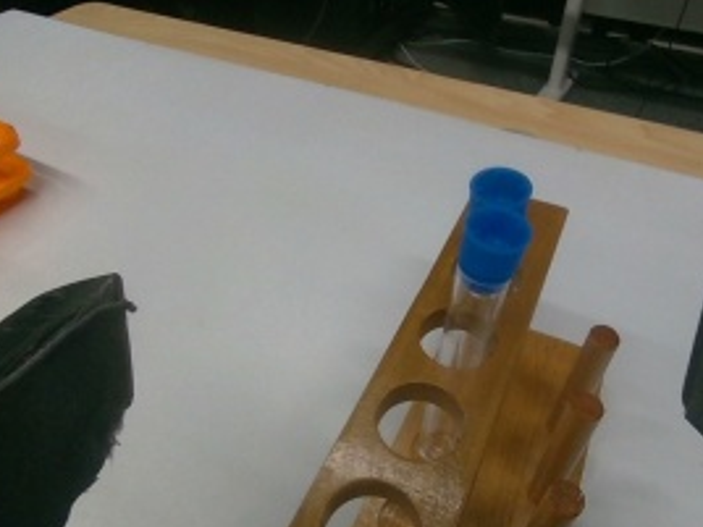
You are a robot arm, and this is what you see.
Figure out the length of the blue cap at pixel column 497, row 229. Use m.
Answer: 0.020 metres.
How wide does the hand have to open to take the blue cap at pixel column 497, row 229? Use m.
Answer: 0.014 metres.
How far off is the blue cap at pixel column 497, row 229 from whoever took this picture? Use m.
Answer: 0.142 metres.
